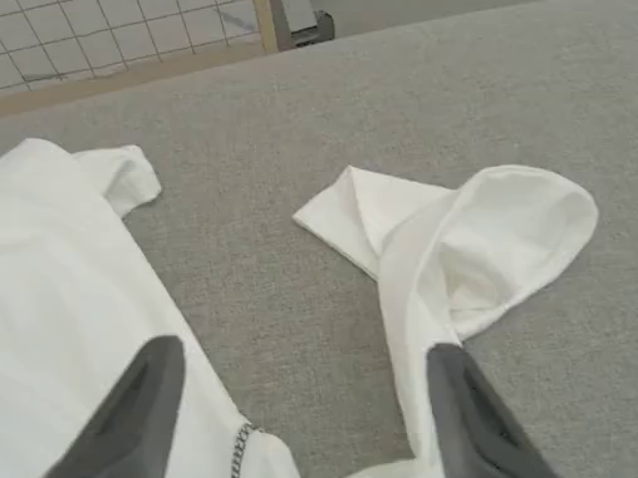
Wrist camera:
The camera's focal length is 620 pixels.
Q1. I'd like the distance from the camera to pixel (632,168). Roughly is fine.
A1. ~31 cm

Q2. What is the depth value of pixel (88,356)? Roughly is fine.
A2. ~24 cm

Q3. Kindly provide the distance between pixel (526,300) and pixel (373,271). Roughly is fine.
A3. ~6 cm

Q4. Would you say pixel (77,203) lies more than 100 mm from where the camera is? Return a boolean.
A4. True

